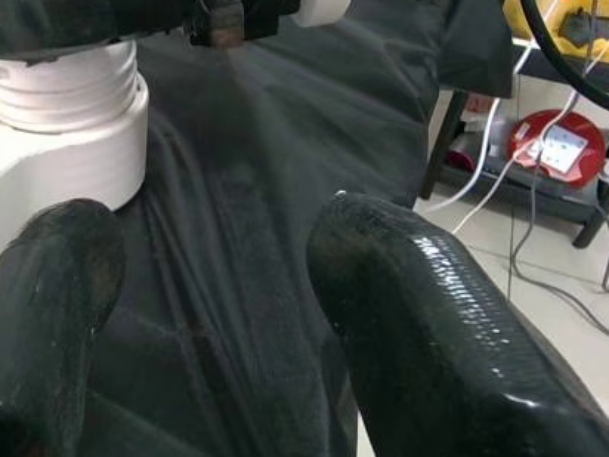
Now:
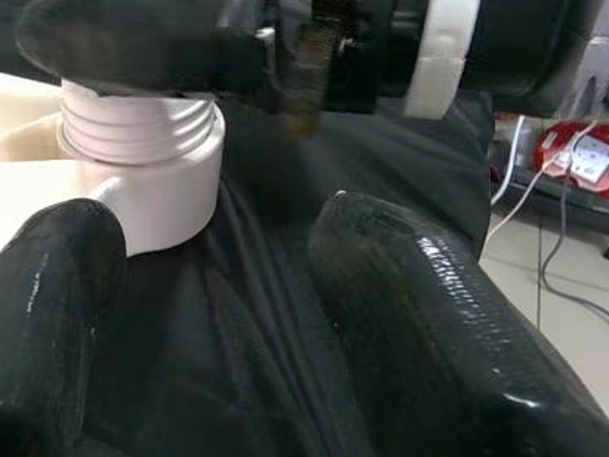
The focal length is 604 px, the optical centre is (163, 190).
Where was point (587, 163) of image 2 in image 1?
[558, 153]
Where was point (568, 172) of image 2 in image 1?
[538, 161]
